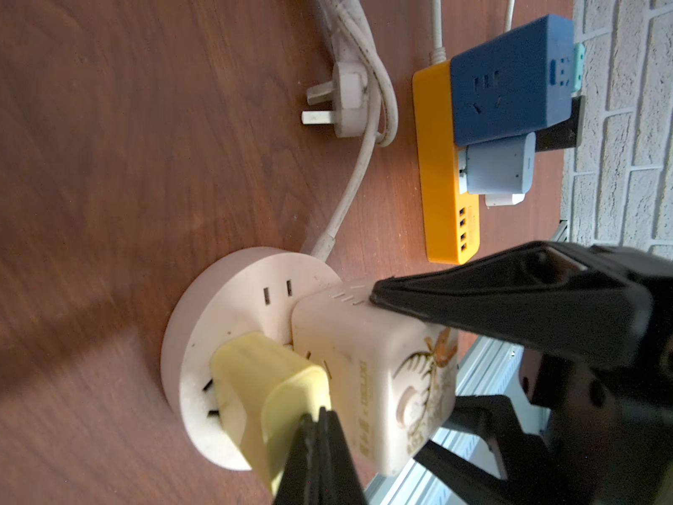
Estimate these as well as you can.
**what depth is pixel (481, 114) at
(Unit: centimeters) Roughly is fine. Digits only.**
21

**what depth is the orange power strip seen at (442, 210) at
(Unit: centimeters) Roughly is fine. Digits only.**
25

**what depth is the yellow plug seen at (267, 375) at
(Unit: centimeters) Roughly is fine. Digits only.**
9

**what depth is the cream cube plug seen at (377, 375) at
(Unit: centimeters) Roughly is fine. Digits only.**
10

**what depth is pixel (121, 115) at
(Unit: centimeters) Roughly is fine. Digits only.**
10

